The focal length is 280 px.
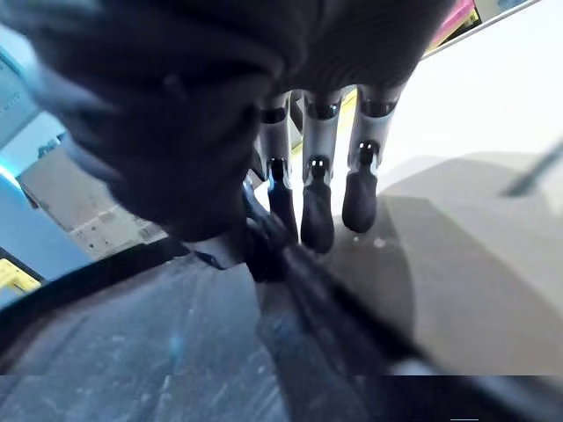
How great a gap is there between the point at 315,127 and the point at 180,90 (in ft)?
0.32

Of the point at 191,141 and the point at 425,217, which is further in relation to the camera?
the point at 425,217

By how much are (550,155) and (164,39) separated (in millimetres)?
173

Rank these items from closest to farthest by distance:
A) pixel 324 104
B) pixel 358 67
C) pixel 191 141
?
pixel 191 141, pixel 358 67, pixel 324 104

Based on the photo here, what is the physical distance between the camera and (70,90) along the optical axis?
0.275 feet

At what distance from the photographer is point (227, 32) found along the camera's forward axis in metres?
0.08

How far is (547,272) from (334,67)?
97 mm

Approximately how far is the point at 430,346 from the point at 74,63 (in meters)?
0.16

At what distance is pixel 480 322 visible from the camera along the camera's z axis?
0.11m

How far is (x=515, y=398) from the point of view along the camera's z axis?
3.34 inches

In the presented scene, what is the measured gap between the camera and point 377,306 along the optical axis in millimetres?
139

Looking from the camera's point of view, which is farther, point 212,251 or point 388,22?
point 212,251

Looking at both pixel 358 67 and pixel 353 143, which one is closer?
pixel 358 67

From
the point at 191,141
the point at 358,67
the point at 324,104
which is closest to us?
the point at 191,141

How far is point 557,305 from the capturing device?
0.220 ft

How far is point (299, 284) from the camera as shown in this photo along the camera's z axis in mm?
110

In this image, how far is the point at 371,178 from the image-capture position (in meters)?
0.14

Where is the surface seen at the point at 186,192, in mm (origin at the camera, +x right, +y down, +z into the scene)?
(-25, -9, 83)

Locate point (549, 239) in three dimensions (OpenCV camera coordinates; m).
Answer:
(0.098, 0.005, 0.097)

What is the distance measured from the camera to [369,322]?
3.33 inches

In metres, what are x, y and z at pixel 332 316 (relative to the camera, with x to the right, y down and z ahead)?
(0.022, 0.032, 0.096)

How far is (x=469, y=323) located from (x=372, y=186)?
7.3 centimetres

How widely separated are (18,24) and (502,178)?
210mm
